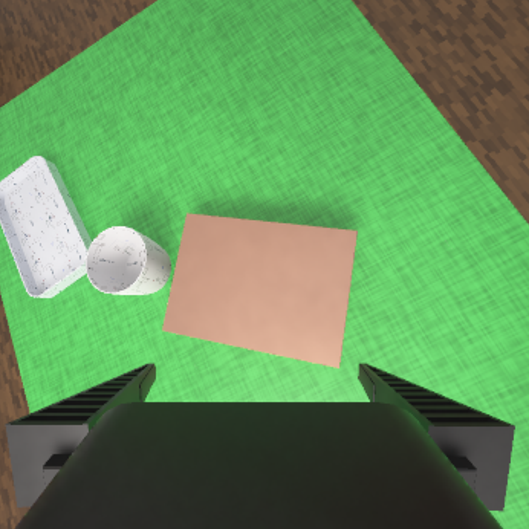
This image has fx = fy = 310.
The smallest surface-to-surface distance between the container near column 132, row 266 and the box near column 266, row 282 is 0.9 in.
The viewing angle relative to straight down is 15°.
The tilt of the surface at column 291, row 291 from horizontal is 0°.
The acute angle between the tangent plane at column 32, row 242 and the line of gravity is 90°.
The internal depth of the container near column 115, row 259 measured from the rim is 2.8 in.
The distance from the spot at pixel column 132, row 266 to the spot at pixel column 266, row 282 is 8.4 in.
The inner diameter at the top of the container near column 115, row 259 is 3.2 in.
